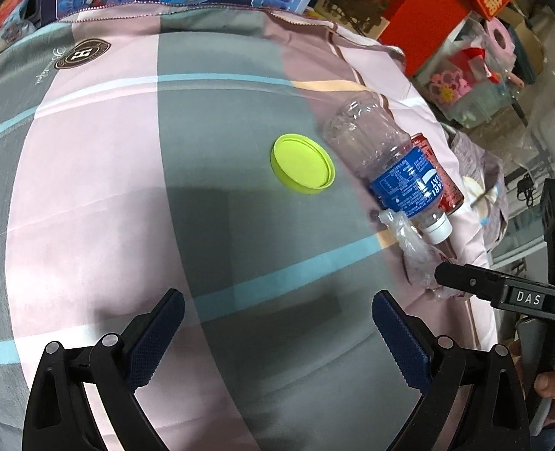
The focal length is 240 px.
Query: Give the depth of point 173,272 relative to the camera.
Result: 12.2 cm
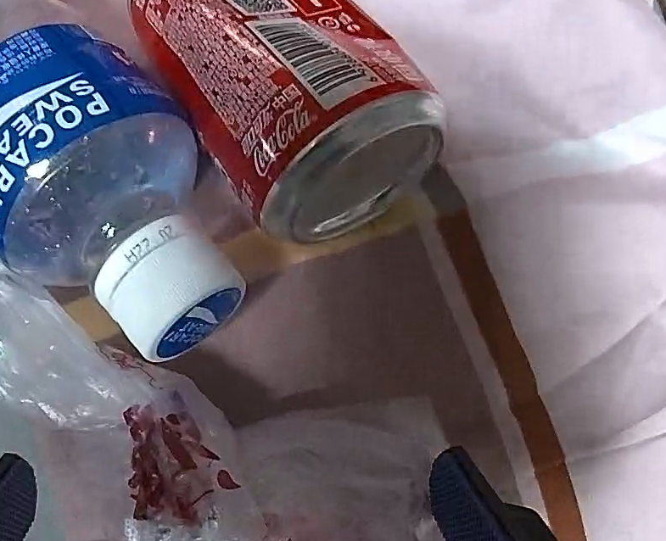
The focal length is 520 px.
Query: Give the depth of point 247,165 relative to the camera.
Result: 11.4 cm
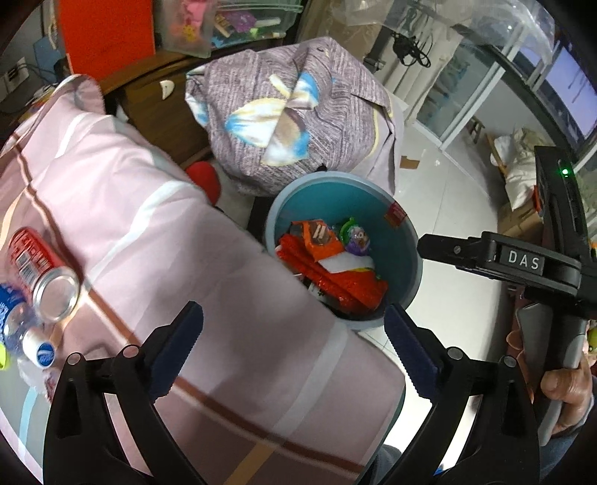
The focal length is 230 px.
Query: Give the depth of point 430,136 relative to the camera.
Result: 129.6 cm
